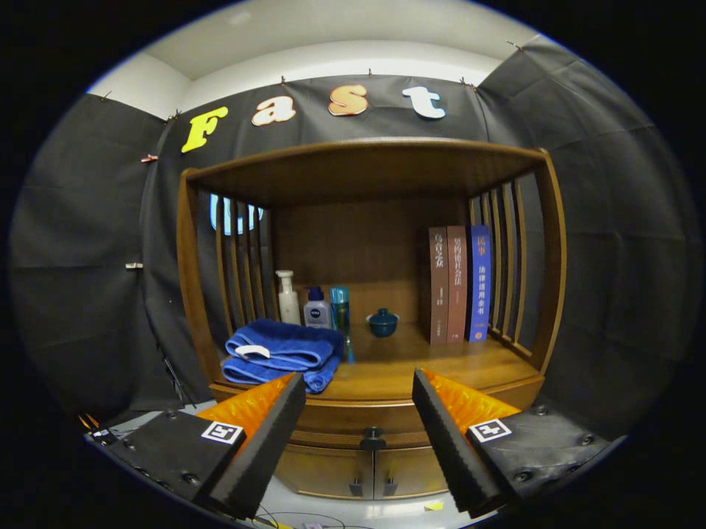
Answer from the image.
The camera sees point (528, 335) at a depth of 78 cm.
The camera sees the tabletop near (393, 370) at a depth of 36 cm.
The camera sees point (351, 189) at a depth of 47 cm.
